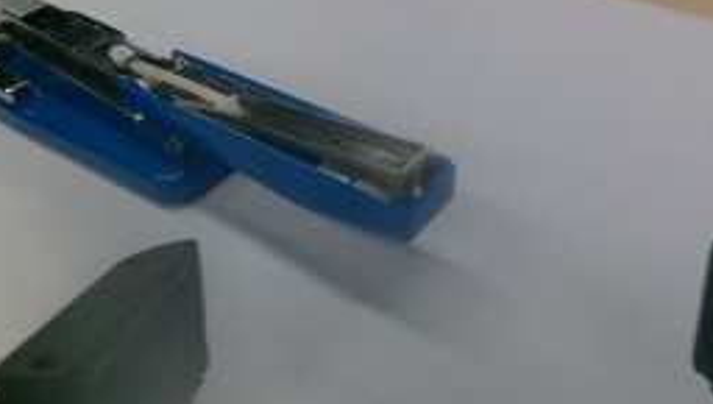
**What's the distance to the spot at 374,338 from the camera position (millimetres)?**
approximately 159 millimetres

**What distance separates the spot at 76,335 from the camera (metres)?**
approximately 0.070 metres

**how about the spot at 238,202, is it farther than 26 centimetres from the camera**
no

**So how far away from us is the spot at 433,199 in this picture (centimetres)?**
approximately 15.1 centimetres

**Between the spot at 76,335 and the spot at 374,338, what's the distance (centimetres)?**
approximately 9.9 centimetres

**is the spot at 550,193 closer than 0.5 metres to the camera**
yes

